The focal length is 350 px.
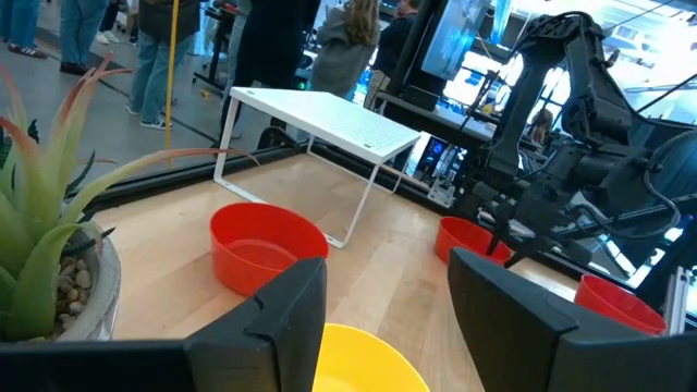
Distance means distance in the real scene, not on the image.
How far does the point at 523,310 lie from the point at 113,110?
10.064 ft

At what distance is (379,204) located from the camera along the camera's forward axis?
661 mm

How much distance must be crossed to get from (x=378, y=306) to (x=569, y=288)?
440 millimetres

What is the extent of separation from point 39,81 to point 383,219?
9.068 ft

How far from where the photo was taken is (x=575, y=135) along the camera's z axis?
465 mm

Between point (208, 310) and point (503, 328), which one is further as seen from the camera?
point (208, 310)

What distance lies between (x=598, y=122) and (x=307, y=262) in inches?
19.70

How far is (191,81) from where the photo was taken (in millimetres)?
3707

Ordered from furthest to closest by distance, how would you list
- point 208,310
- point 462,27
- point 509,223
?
point 462,27
point 509,223
point 208,310

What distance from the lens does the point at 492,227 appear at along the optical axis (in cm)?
71.9

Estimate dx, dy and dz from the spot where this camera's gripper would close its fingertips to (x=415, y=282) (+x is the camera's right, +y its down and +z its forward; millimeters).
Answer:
(73, 88, 346)

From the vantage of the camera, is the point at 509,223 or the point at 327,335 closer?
the point at 327,335

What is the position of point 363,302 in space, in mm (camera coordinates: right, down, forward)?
(13, 111, 381)

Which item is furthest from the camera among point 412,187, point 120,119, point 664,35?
point 664,35

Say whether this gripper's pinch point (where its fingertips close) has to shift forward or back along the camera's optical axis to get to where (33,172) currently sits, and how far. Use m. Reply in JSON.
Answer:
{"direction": "forward", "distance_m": 0.047}

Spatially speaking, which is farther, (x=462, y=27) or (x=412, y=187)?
(x=462, y=27)

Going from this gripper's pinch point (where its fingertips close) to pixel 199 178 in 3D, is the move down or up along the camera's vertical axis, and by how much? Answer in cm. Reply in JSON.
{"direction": "up", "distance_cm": 4.9}

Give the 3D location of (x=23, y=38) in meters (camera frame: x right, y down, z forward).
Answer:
(-2.293, -1.127, 2.451)

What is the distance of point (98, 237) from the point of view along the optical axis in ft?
0.59

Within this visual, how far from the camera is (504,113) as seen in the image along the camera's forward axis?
0.67 metres

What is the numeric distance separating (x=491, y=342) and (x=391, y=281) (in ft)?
1.20

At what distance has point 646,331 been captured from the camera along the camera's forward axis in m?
0.49

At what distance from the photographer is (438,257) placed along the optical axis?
0.55 m

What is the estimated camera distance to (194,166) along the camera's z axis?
0.48m

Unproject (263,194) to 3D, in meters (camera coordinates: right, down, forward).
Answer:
(-0.131, -0.008, 0.525)

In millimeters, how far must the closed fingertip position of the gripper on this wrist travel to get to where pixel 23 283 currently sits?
182

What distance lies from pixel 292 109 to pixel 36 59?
3246 mm
